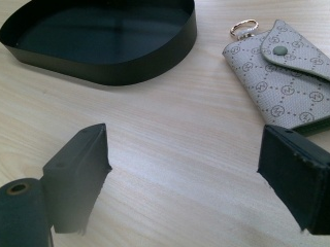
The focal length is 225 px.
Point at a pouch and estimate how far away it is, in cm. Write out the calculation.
Location: (301, 84)
Endpoints: (263, 119), (321, 52)
Size in pixels = sqrt((321 - 263)**2 + (119 - 52)**2) = 89 px
Physical size ~ 6.8 cm
Depth = focal length * physical size / size in pixels = 225 * 6.8 / 89 = 17.2 cm
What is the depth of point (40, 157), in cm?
20.1
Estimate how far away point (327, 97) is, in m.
0.150
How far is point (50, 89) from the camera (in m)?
0.258
